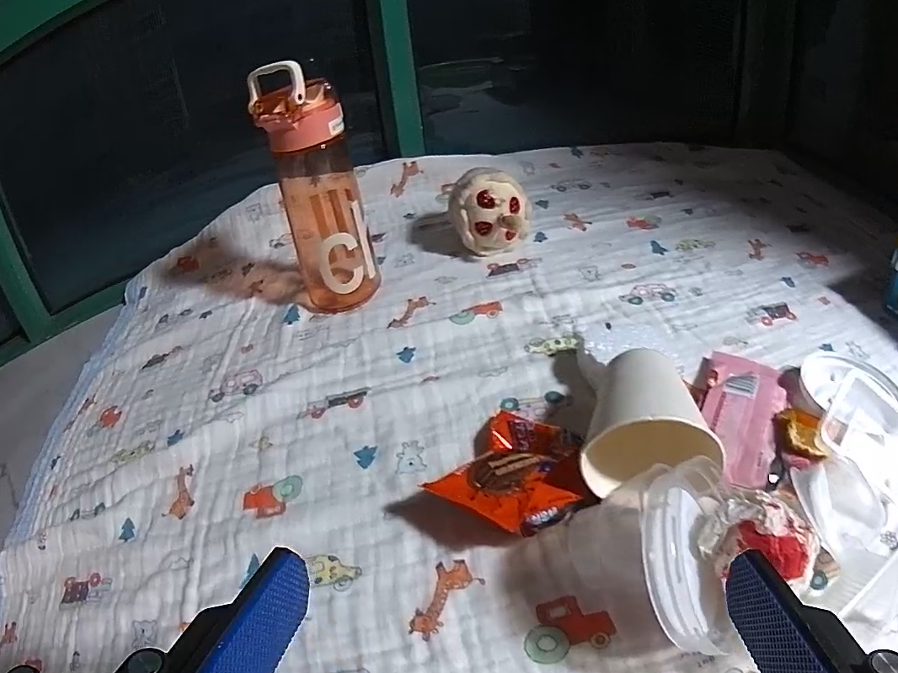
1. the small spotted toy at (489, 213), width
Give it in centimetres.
Around 8.1 centimetres across.
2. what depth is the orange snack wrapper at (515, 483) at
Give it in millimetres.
Roughly 279 millimetres.
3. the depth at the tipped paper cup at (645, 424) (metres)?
It's roughly 0.251 metres from the lens.
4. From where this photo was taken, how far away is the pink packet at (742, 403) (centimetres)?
The depth is 32.2 centimetres.
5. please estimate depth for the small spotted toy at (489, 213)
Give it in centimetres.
The depth is 47.6 centimetres.
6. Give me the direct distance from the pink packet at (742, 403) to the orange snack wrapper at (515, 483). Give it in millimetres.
Close to 162 millimetres.
